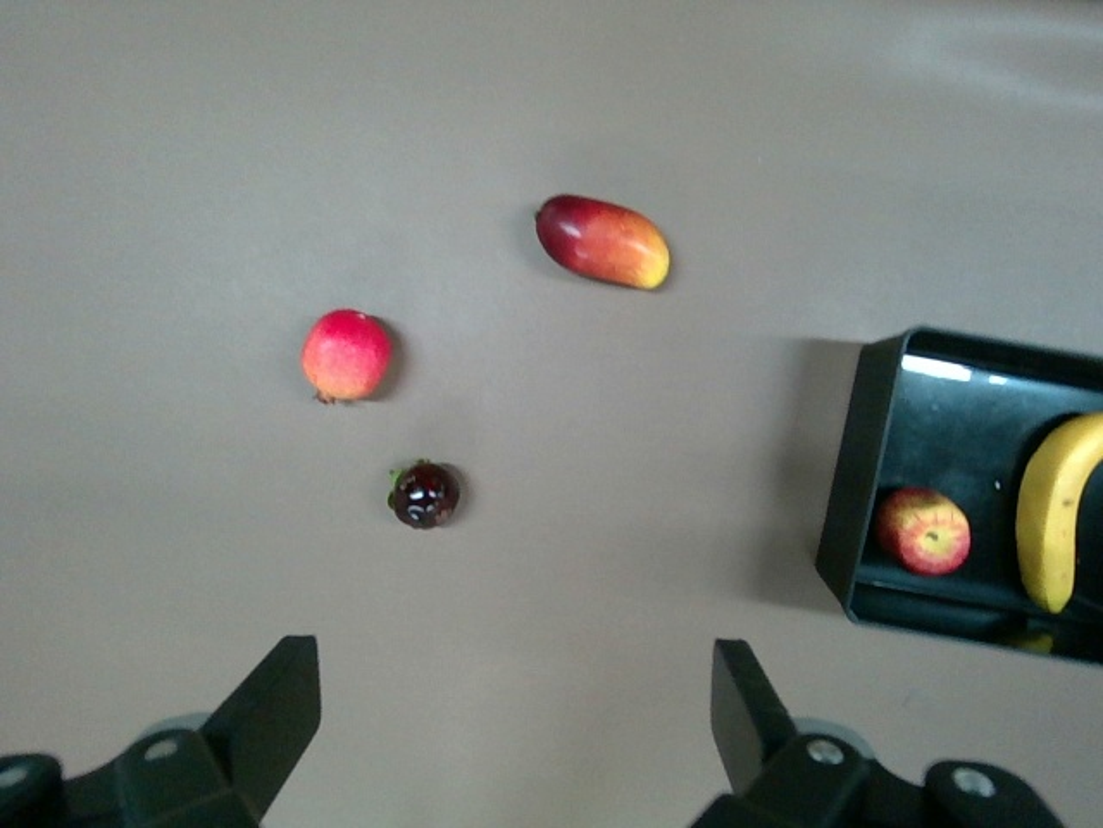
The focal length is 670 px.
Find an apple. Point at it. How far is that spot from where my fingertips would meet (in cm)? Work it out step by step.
Where the fingertips would meet: at (515, 674), depth ~ 16.4 cm
Apple: at (922, 530), depth ~ 55.5 cm
Forward = object depth - fingertip depth = 55.5 - 16.4 = 39.1 cm
Right of the fingertips ~ 31.6 cm
Down from the fingertips ~ 2.9 cm
Straight-line distance = sqrt(forward**2 + right**2 + down**2) = sqrt(39.1**2 + 31.6**2 + 2.9**2) = 50.4 cm
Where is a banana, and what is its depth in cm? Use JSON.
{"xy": [1060, 508], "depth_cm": 57.1}
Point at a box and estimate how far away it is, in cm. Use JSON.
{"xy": [853, 468], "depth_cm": 57.5}
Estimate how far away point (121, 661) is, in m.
0.673
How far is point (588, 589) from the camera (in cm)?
64.4
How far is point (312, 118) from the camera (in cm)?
61.2
